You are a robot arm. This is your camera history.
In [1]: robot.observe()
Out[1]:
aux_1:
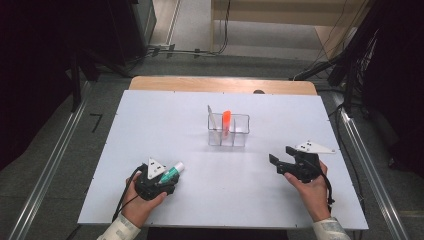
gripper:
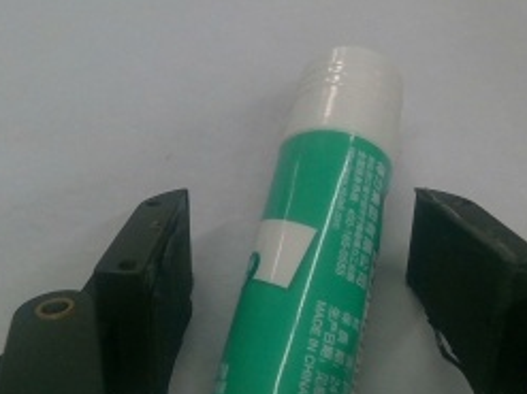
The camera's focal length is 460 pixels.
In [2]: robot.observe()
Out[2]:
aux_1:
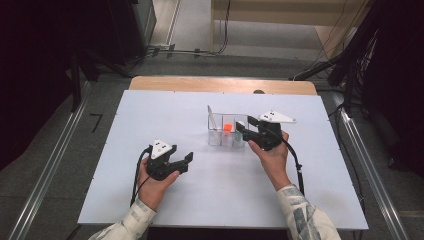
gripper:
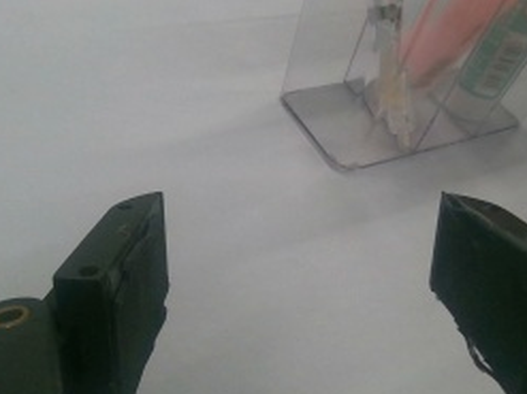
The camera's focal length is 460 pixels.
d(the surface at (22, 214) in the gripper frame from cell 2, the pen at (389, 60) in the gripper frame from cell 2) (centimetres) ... 15.0
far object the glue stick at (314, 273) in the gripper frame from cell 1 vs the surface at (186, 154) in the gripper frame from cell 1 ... surface at (186, 154) in the gripper frame from cell 1
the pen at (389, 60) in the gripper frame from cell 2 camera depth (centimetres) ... 18.7
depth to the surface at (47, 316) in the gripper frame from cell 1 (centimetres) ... 6.1
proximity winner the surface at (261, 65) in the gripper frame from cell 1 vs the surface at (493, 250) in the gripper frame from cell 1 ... surface at (493, 250) in the gripper frame from cell 1
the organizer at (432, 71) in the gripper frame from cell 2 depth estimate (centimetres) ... 18.0
